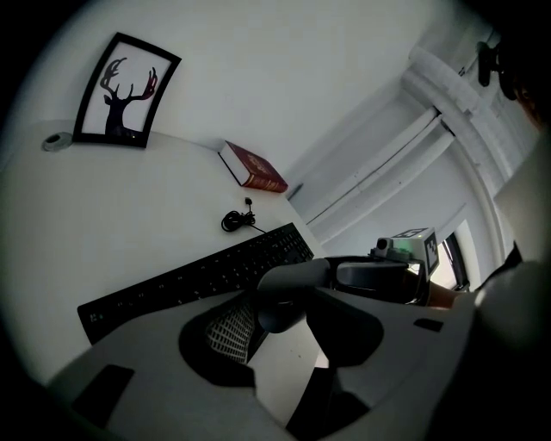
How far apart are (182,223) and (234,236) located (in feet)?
0.300

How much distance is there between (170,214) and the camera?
0.519ft

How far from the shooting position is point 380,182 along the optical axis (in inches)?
26.45

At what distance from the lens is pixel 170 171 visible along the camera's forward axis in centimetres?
20.0

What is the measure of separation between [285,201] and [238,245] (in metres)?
0.400

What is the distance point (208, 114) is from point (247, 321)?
45.5cm

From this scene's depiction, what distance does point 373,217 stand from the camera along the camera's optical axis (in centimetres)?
83.6

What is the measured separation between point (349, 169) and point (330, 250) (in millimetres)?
660

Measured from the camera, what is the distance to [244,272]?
172 mm

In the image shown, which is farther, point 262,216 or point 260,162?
point 260,162

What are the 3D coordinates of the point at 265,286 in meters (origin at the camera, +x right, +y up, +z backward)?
(-0.008, -0.052, -0.096)

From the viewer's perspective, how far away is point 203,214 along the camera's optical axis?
208mm

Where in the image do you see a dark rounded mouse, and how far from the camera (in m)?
(281,296), 0.097 m

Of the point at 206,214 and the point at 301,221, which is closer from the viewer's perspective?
the point at 206,214

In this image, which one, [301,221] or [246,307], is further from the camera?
[301,221]

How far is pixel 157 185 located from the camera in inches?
6.52

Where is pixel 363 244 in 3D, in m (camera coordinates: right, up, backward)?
(0.680, -0.179, -0.891)

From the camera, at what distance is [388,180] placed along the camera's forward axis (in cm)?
64.7
